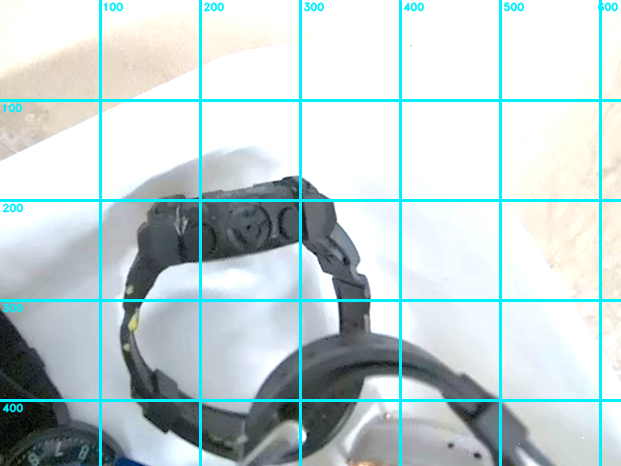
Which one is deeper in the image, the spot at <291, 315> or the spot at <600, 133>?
The spot at <600, 133>
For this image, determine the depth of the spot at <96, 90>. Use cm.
17.5cm
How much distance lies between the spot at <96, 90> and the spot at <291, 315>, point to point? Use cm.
10.3cm
